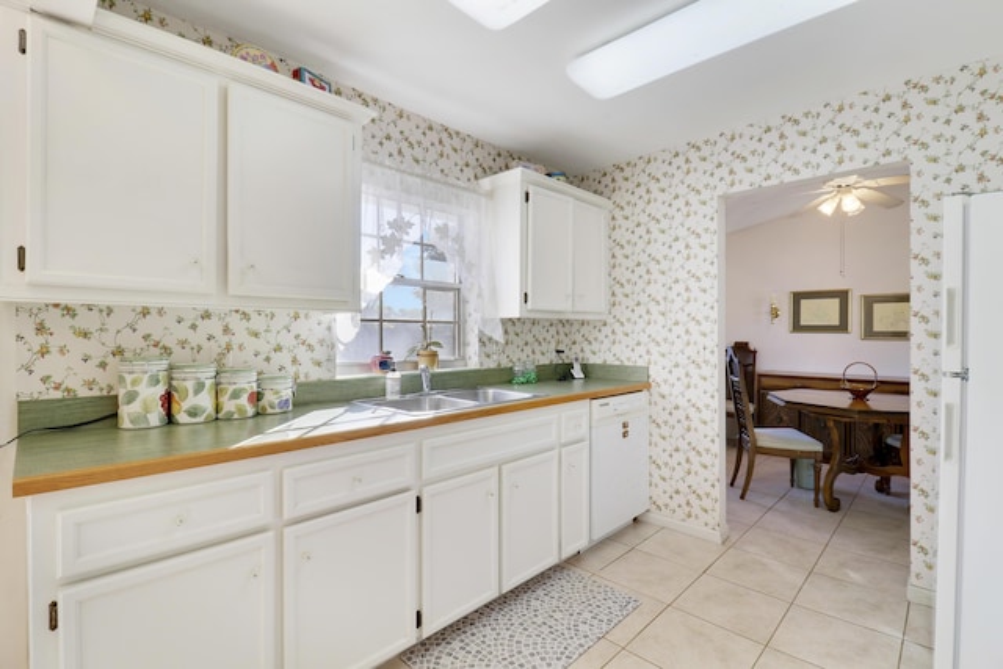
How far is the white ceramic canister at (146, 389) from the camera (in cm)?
157.5
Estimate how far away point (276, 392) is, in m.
1.884
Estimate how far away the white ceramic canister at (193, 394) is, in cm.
165.9
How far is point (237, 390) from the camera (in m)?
1.765
